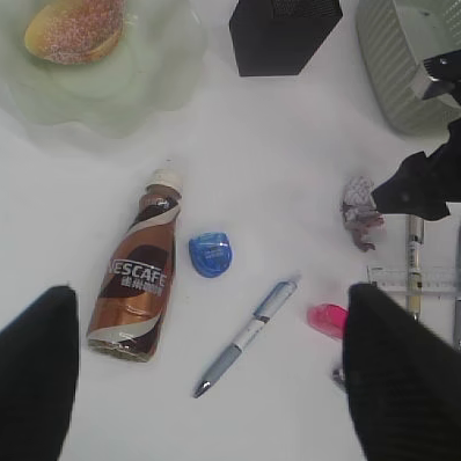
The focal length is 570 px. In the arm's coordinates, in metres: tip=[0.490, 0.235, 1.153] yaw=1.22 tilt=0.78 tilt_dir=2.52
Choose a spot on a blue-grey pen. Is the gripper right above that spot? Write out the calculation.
Blue-grey pen: pixel (283, 290)
Where the gripper would land: (82, 382)
Offset right in the image ≈ 0.176 m
Offset up in the image ≈ 0.083 m
Image right, in the arm's axes = (cos(yaw), sin(yaw)) = (cos(1.22), sin(1.22)) = (0.344, 0.939)
Image up, in the arm's axes = (-sin(yaw), cos(yaw)) = (-0.939, 0.344)
Move = offset right × image right + offset up × image up = 0.176 × (0.344, 0.939) + 0.083 × (-0.939, 0.344) = (-0.017, 0.194) m
Target = tip + move = (0.490, 0.235) + (-0.017, 0.194) = (0.473, 0.429) m
Distance to move = √((-0.017)² + 0.194²) = 0.195 m
Lined up (within 0.02 m)? 0.195 ≥ 0.02, so no
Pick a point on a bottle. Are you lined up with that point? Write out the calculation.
Bottle: pixel (130, 307)
Where the gripper would land: (82, 382)
Offset right in the image ≈ 0.028 m
Offset up in the image ≈ 0.053 m
Image right, in the arm's axes = (cos(yaw), sin(yaw)) = (cos(1.22), sin(1.22)) = (0.344, 0.939)
Image up, in the arm's axes = (-sin(yaw), cos(yaw)) = (-0.939, 0.344)
Move = offset right × image right + offset up × image up = 0.028 × (0.344, 0.939) + 0.053 × (-0.939, 0.344) = (-0.040, 0.045) m
Target = tip + move = (0.490, 0.235) + (-0.040, 0.045) = (0.450, 0.280) m
Distance to move = √((-0.040)² + 0.045²) = 0.060 m
Lined up (within 0.02 m)? 0.060 ≥ 0.02, so no
